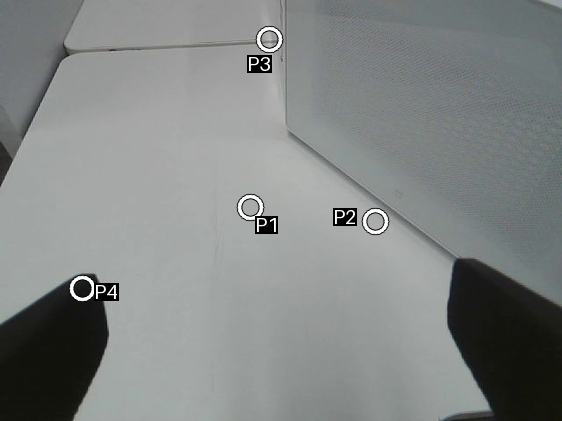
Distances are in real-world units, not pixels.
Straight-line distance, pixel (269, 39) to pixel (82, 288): 26.4 in.
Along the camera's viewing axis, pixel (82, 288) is 4.3 in out.
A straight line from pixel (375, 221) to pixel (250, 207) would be 5.4 in long.
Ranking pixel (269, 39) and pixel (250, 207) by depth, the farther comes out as pixel (269, 39).
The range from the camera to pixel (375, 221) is 18.3 in.
